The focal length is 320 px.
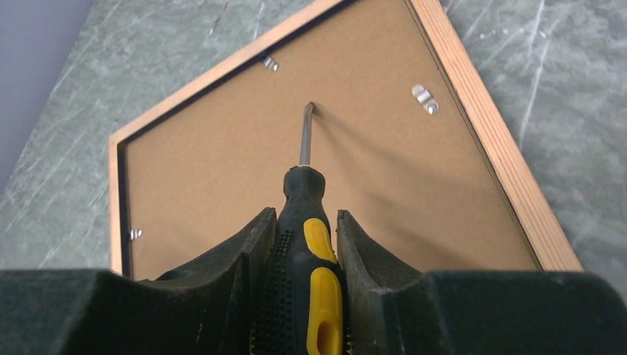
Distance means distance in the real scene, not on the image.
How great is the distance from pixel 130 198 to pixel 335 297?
29.2cm

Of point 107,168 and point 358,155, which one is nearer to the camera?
point 358,155

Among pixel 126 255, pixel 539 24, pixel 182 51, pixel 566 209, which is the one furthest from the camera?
pixel 182 51

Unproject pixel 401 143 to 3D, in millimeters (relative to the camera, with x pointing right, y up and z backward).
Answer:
(54, 22, -214)

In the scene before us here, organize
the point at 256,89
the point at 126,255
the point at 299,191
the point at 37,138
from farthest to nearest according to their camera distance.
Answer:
the point at 37,138 → the point at 126,255 → the point at 256,89 → the point at 299,191

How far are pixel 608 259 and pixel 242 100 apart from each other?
0.871 feet

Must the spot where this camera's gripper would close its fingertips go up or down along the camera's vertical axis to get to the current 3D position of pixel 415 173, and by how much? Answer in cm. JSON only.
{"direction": "up", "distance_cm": 2.0}

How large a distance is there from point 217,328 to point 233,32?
311 mm

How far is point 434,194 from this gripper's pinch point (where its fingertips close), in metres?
0.092

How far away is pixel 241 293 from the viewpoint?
0.285 ft

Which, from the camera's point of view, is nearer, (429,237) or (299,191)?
(299,191)

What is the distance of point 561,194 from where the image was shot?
17.1cm

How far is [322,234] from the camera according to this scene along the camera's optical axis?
12.1cm

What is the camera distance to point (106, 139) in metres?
0.376

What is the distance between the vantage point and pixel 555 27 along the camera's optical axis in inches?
7.47

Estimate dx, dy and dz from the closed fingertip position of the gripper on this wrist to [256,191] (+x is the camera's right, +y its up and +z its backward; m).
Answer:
(-0.043, 0.006, -0.100)

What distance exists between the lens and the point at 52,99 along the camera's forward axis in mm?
461

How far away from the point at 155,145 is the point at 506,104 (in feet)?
0.995

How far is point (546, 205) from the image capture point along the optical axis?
168 millimetres

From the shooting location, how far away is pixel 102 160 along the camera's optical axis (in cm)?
37.1

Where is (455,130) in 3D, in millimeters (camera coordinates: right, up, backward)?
(86, 29, -202)

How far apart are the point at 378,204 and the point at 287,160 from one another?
0.256ft

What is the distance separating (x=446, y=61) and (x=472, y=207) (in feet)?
0.309

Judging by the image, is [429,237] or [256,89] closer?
[429,237]

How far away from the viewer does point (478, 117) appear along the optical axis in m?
0.190

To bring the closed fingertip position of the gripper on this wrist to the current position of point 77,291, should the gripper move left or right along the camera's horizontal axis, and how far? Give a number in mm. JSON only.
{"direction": "left", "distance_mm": 20}

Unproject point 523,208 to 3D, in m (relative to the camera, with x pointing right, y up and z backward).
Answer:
(0.111, -0.017, -0.172)
